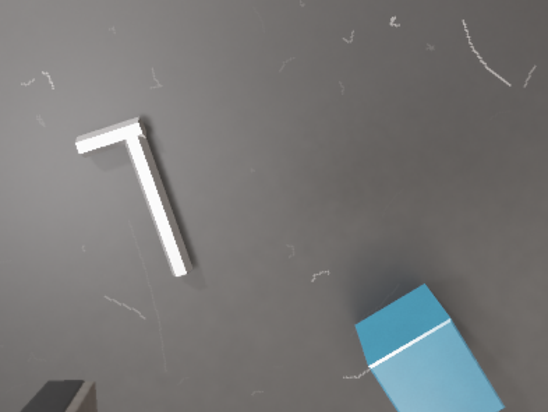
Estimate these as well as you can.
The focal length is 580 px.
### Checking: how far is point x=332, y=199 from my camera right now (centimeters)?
That's 23.7 cm.

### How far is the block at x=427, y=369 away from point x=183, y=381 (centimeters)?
Roughly 10.5 cm.

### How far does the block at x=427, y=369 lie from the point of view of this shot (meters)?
0.212 m or so.

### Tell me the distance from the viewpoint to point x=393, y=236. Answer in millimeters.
Around 240 mm.

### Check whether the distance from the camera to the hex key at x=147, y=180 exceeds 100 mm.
yes

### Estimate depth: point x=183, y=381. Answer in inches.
It's roughly 10.0 in from the lens.

